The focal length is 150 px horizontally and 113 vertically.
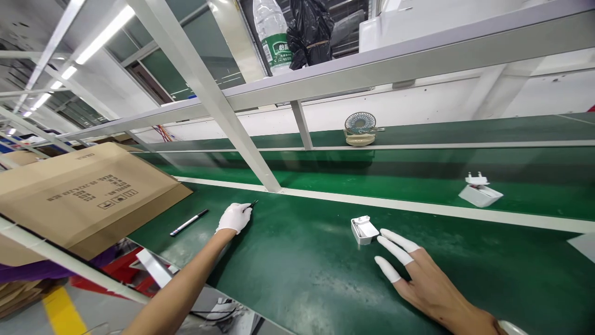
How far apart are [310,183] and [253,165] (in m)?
0.255

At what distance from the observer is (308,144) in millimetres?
876

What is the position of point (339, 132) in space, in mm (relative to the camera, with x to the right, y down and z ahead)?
(290, -357, 1083)

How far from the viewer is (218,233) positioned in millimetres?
398

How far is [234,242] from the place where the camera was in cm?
42.7

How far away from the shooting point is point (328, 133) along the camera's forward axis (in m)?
1.135

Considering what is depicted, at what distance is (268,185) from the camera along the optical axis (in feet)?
1.804

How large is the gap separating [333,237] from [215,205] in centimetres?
50.7

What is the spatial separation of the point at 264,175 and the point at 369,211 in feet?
1.204

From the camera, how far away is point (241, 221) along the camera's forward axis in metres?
0.442

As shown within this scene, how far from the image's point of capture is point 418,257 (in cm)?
23.9

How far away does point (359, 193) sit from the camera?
1.691 feet

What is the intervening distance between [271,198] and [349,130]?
2.088 feet

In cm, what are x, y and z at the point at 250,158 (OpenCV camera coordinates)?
(-15.3, -4.4, 45.4)

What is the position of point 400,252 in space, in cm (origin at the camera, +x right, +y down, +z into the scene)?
(17.3, 19.2, 25.1)

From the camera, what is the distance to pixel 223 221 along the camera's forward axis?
44.3 centimetres
